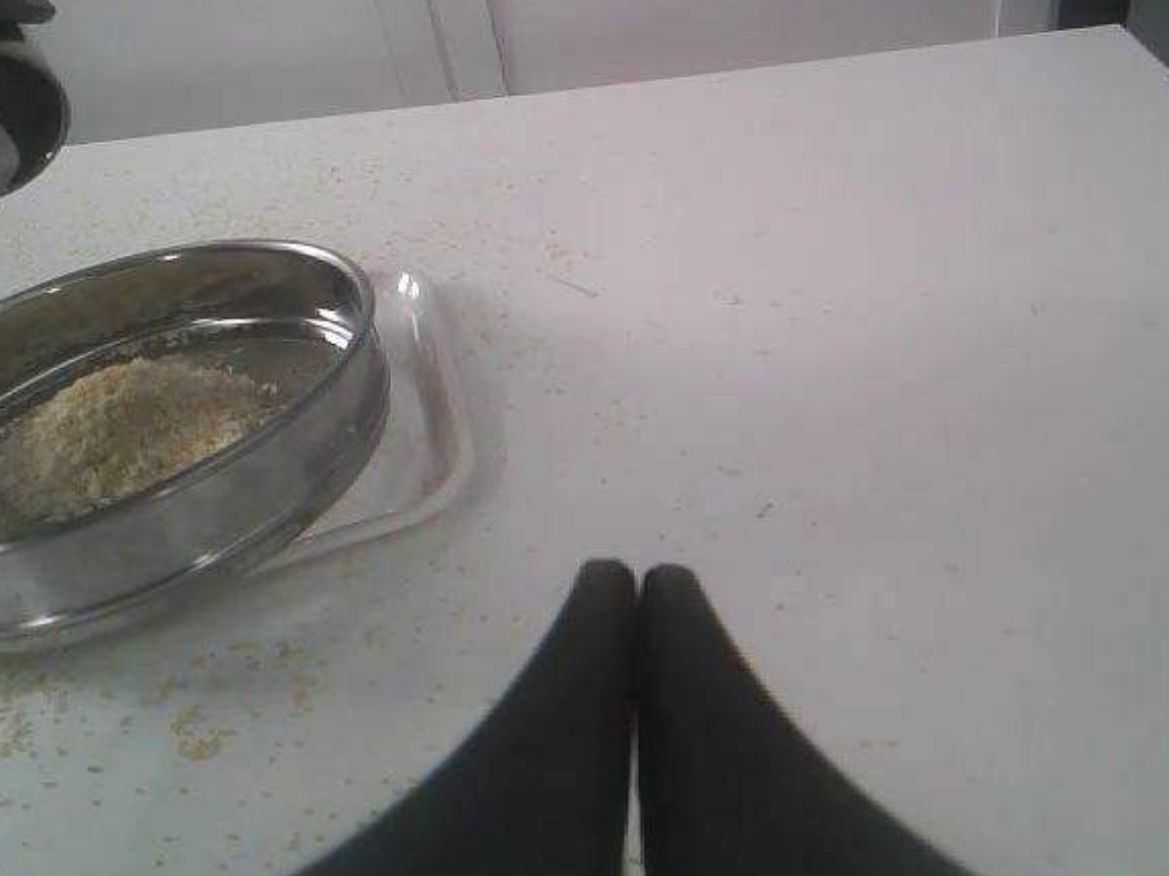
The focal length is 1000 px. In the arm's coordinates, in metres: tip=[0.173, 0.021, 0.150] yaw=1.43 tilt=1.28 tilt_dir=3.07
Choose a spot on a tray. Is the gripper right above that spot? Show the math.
Tray: pixel (421, 464)
Spot straight below the gripper: below the image
Offset right in the image ≈ -0.114 m
Offset up in the image ≈ 0.217 m
Image right, in the arm's axes = (cos(yaw), sin(yaw)) = (cos(1.43), sin(1.43)) = (0.140, 0.990)
Image up, in the arm's axes = (-sin(yaw), cos(yaw)) = (-0.990, 0.140)
Move = offset right · image right + offset up · image up = -0.114 · (0.140, 0.990) + 0.217 · (-0.990, 0.140) = (-0.231, -0.082) m
Target = tip + move = (0.173, 0.021) + (-0.231, -0.082) = (-0.058, -0.061) m
Distance to move = √((-0.231)² + (-0.082)²) = 0.245 m
Lined up (within 0.02 m)? 0.245 ≥ 0.02, so no
